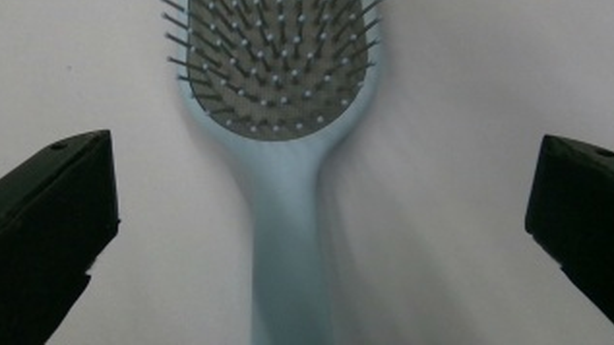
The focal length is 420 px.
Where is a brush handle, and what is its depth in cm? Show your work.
Location: (291, 305)
Opposite edges: (255, 252), (321, 251)
Span in pixels = sqrt((321 - 255)^2 + (252 - 251)^2) = 66 px
True span: about 2.1 cm
Depth = focal length * true span / span in pixels = 420 * 2.1 / 66 = 13.4 cm
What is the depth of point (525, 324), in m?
0.137
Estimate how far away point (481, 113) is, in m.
0.154
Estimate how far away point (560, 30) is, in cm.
15.8
